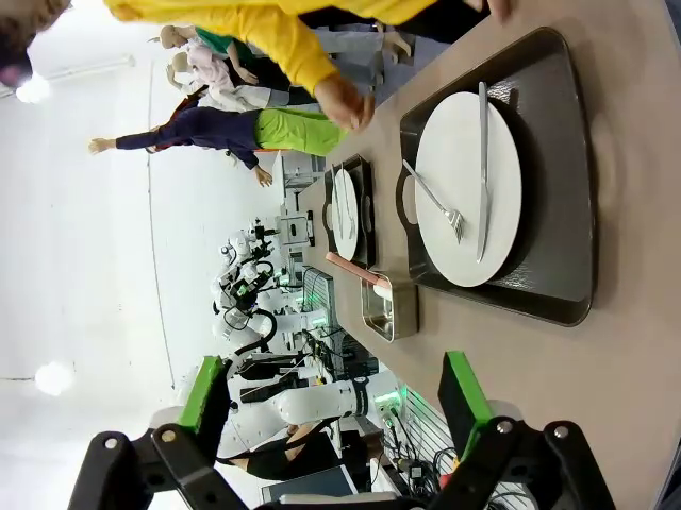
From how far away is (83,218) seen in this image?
3.928 metres

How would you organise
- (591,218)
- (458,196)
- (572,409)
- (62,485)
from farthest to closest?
(62,485)
(458,196)
(572,409)
(591,218)

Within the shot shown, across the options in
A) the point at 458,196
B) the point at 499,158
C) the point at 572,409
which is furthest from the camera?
the point at 458,196

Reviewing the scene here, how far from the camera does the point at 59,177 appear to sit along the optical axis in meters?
3.812

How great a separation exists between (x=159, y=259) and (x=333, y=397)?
12.382ft

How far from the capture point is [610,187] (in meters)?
0.284

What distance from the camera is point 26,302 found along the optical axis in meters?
3.677

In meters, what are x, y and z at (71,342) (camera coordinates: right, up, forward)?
(-3.329, -1.003, 3.877)

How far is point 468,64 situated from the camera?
18.27 inches

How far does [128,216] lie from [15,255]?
171.4 cm

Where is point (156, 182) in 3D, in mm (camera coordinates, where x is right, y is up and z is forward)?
(-2203, 944, 4183)

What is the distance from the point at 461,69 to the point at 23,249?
17.167ft

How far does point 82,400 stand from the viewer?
389.5 cm

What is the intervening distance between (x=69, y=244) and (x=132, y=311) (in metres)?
1.163

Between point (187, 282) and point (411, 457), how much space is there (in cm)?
379.4

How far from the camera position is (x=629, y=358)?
10.61 inches

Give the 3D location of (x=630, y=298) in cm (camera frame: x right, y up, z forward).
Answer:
(25.1, -3.2, 27.0)

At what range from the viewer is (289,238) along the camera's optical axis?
306.5cm

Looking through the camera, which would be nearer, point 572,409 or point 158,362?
point 572,409

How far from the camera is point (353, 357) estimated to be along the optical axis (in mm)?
2337

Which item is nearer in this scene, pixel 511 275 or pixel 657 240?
pixel 657 240

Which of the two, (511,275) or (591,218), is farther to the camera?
(511,275)

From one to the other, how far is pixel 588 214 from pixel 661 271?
91 mm
